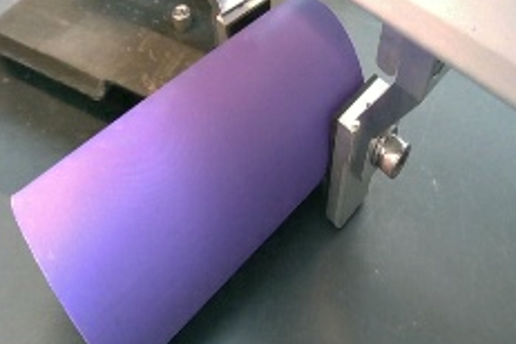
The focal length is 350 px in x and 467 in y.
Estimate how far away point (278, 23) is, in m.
0.117
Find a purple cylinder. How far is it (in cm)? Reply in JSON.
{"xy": [137, 228], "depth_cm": 8.8}
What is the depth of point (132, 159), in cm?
9.2
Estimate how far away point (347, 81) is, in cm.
11.9
